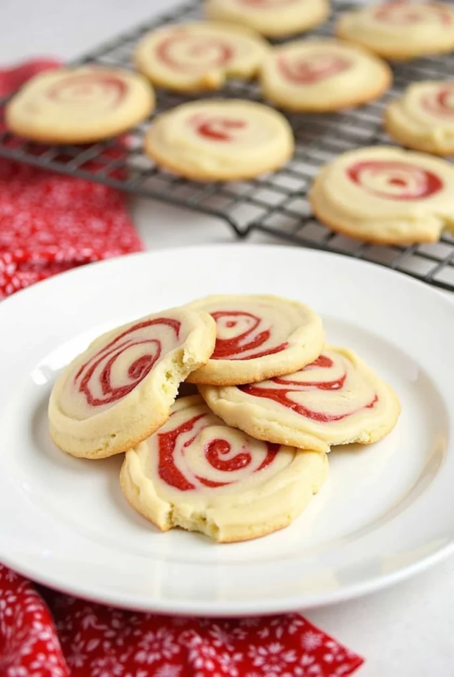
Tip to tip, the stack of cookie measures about 13.2 cm.
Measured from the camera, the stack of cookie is 51.5 cm away.
